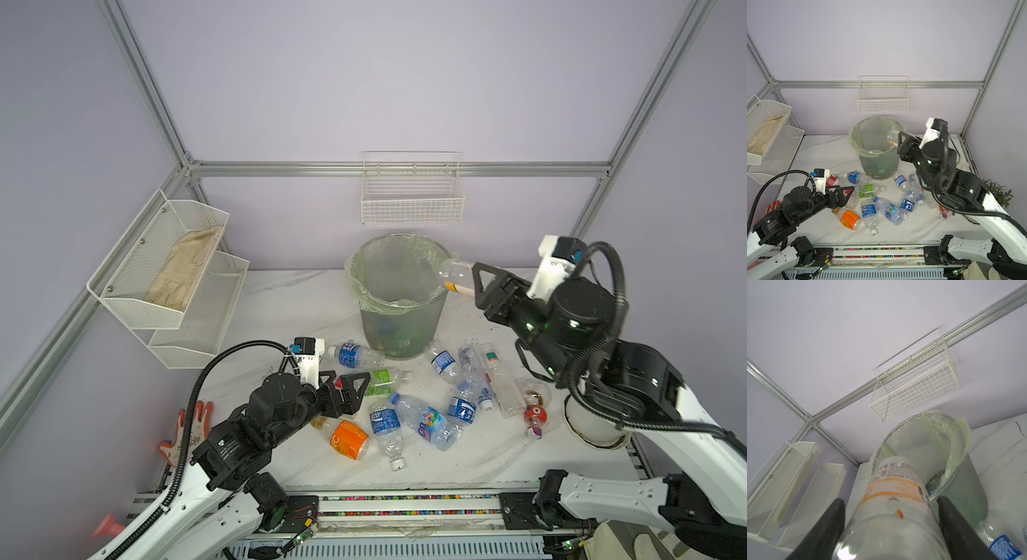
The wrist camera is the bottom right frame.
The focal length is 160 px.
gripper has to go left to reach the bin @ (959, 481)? Nope.
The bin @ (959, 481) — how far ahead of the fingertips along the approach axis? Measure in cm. To be level with the bin @ (959, 481), the gripper must still advance 17.0 cm.
